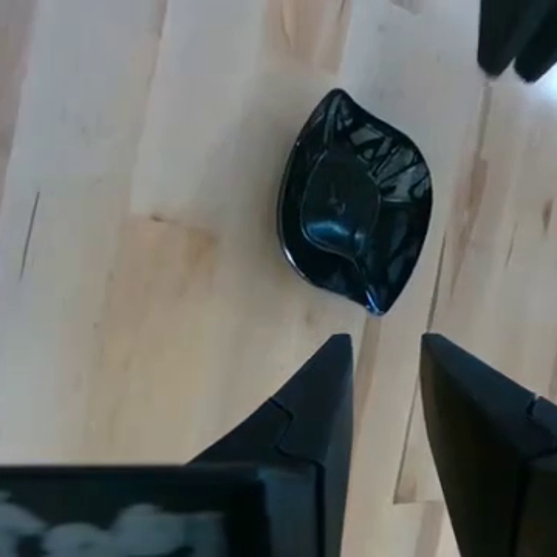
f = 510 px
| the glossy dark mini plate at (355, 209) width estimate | 8 centimetres |
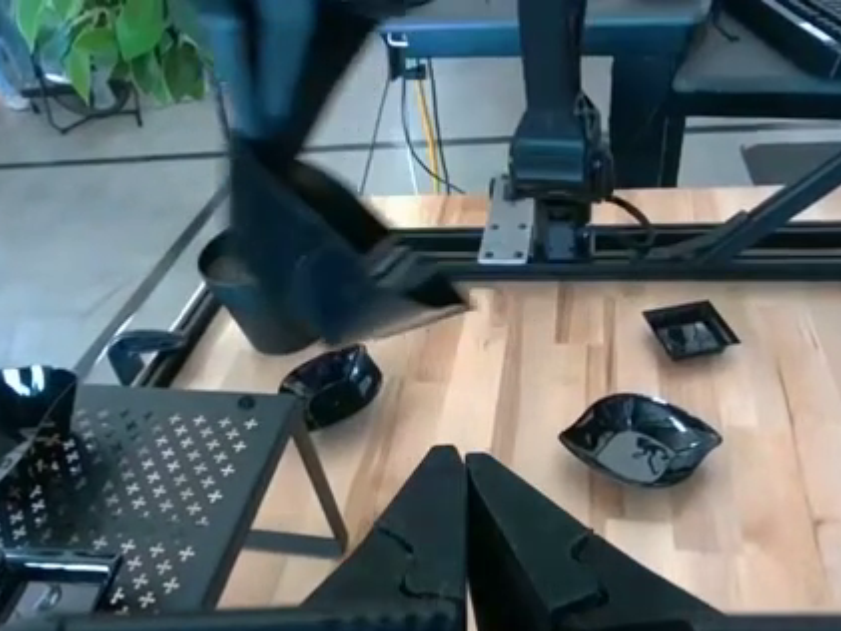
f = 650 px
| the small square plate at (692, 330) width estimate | 6 centimetres |
